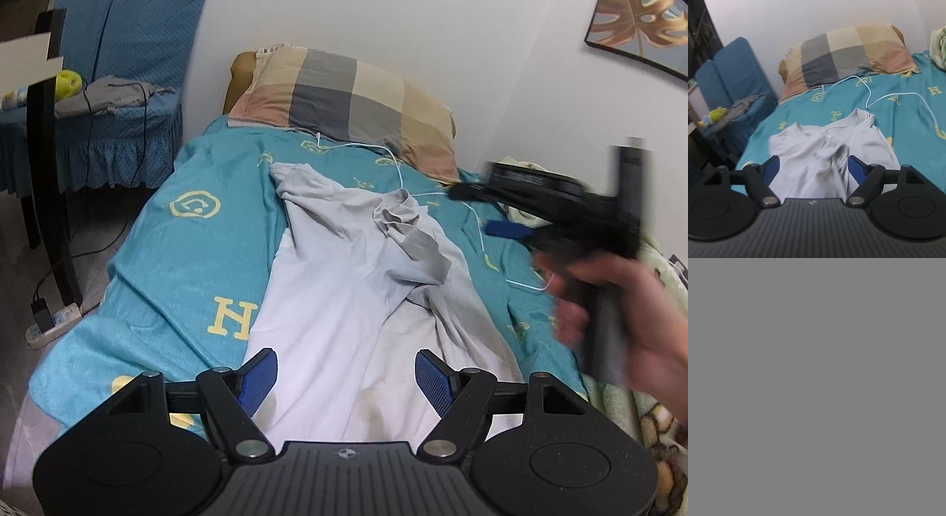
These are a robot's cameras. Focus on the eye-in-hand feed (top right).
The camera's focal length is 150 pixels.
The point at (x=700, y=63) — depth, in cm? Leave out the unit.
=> 111.3
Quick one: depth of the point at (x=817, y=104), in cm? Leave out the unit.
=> 55.9
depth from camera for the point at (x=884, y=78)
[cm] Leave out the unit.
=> 52.3
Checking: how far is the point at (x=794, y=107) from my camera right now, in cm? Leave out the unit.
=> 61.2
